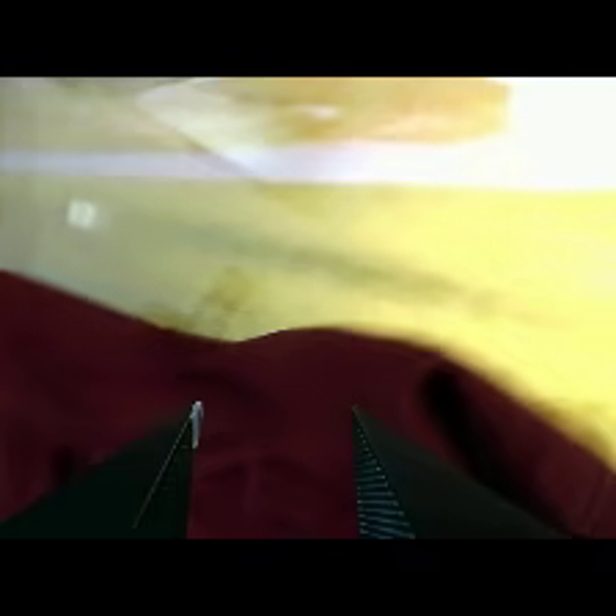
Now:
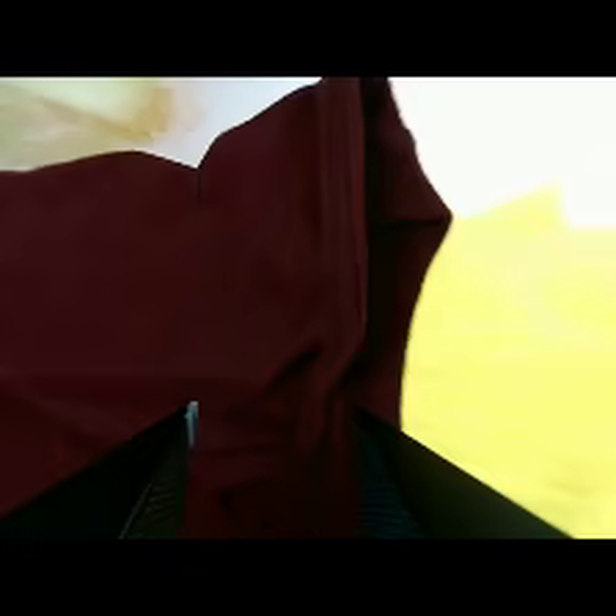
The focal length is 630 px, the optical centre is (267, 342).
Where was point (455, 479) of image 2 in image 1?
on the gripper
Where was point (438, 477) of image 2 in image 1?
on the gripper
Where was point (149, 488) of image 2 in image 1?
on the gripper
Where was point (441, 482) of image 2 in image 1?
on the gripper
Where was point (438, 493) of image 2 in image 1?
on the gripper
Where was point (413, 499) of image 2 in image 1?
on the gripper
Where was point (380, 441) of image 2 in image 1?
on the gripper
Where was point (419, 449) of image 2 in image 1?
on the gripper
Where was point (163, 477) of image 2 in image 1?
on the gripper
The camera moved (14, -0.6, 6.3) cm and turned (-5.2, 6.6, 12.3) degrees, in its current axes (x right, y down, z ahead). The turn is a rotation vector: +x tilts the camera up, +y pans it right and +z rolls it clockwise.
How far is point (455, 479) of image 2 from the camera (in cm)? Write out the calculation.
In image 1: it moves with the camera, so can't triangulate
Estimated depth: about 14.4 cm
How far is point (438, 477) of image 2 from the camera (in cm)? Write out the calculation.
In image 1: it moves with the camera, so can't triangulate
Estimated depth: about 14.5 cm
